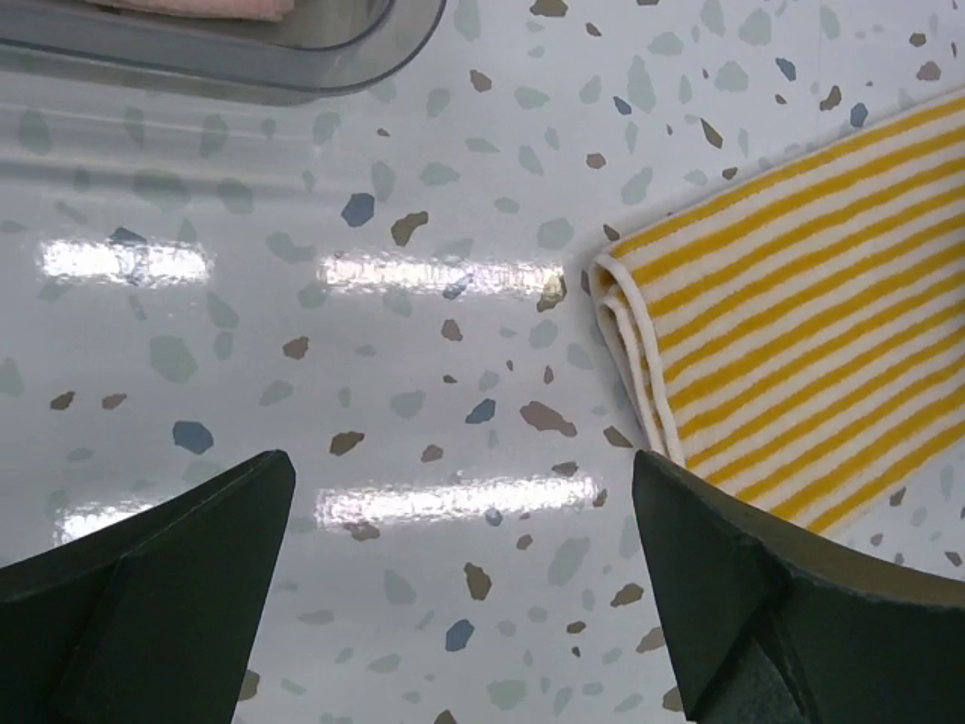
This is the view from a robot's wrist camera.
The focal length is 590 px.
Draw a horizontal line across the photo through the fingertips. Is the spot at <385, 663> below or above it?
Below.
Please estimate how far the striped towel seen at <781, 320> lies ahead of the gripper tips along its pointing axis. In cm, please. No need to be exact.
Approximately 14 centimeters.
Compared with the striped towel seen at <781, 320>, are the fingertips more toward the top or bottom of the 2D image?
Bottom.
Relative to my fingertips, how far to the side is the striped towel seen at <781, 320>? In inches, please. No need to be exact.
Right: 6 inches.
